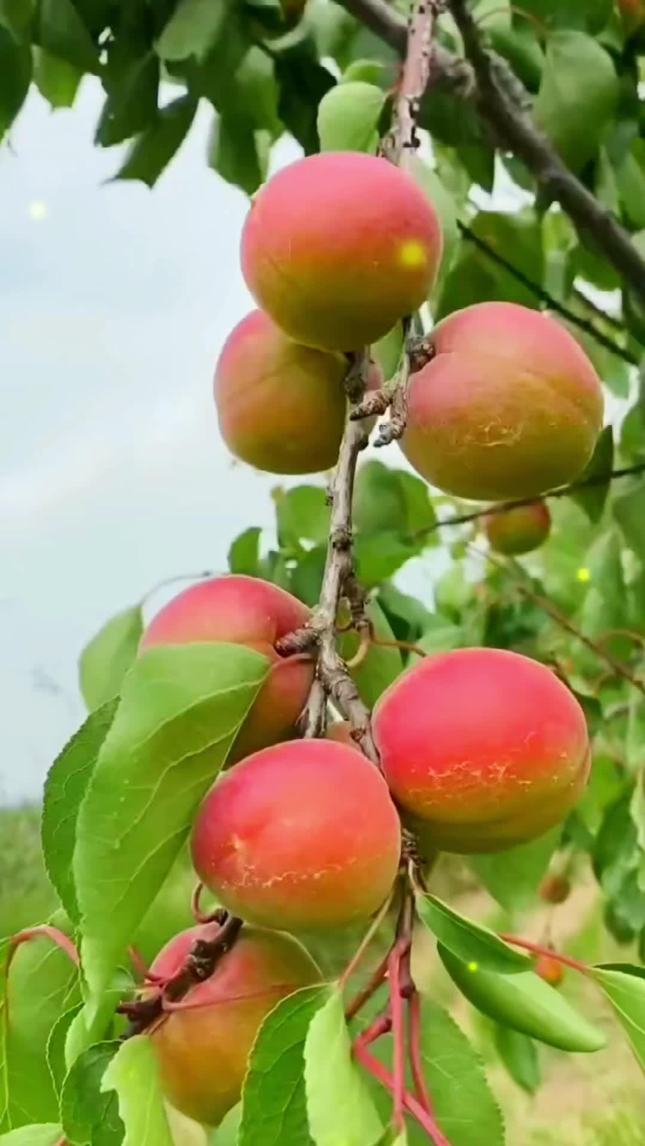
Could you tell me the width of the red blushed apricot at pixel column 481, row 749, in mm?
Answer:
46 millimetres
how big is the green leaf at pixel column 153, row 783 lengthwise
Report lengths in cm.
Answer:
8 centimetres
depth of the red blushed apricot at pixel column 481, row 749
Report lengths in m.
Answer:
0.44 metres
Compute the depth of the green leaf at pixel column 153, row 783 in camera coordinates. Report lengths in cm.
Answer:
43 centimetres
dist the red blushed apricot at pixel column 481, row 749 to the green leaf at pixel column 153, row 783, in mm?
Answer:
73 millimetres
